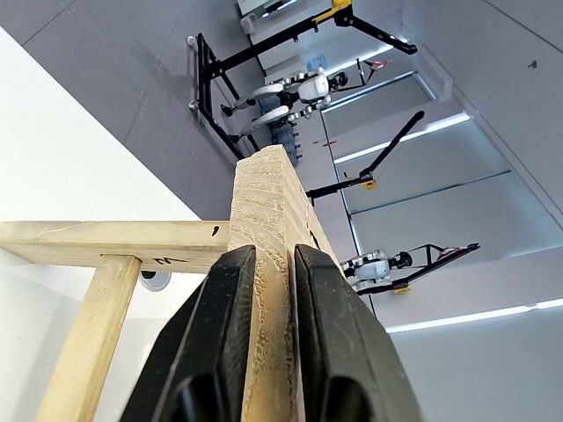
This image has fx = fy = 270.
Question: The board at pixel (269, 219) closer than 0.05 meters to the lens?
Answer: nope

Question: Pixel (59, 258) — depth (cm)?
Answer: approx. 18.3 centimeters

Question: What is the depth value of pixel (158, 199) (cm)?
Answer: approx. 38.7 centimeters

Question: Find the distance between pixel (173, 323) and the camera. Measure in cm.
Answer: approx. 6.2 centimeters

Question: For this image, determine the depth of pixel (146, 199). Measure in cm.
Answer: approx. 36.3 centimeters

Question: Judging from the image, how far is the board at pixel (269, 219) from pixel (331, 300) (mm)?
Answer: approx. 53 millimeters

